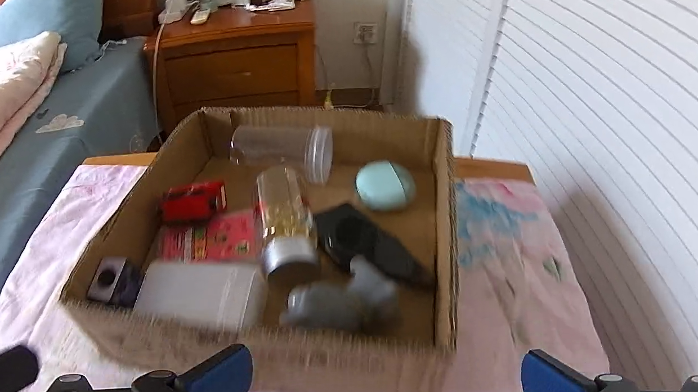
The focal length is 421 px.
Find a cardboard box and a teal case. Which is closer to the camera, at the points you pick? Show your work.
Cardboard box: pixel (446, 234), depth ≈ 27.7 cm
Teal case: pixel (384, 186), depth ≈ 35.9 cm
Compare the depths: 27.7 < 35.9
Answer: cardboard box
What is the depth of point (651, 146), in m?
0.367
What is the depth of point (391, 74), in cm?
149.0
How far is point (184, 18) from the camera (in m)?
0.975
